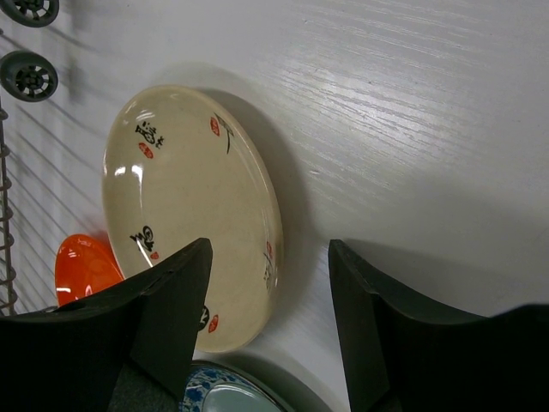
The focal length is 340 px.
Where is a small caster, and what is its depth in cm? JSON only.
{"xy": [29, 79], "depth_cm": 23.9}
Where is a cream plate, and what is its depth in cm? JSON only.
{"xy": [185, 176], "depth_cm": 20.0}
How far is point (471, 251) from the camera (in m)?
0.118
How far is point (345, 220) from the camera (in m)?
0.145
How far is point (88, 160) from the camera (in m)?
0.269
